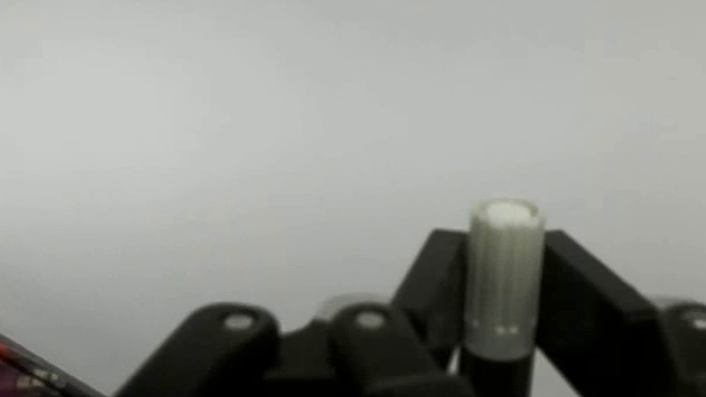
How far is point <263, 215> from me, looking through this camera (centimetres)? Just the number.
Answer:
34
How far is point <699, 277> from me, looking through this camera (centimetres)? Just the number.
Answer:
38
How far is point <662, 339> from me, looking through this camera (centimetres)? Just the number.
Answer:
12
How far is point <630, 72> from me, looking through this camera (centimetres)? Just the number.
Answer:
39
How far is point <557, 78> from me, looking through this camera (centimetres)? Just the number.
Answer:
38
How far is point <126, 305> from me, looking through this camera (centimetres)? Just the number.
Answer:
32
